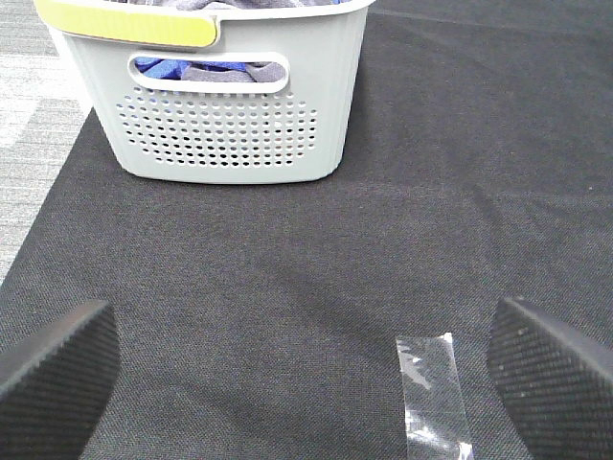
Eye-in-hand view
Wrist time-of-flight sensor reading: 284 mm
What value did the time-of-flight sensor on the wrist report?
284 mm

Estimate the distance from the camera to the basket at (x=230, y=144). Use millimeters. Number only.
421

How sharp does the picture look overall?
It's fairly clear, though a little grainy, with the gripper fingers at the sides looking soft.

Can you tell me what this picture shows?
A light grey plastic basket with a yellow strip on its rim and cloth-like items inside sits on dark fabric, with a strip of clear tape nearby and two ridged gripper fingers at the edges.

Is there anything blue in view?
Yes, something blue is visible.

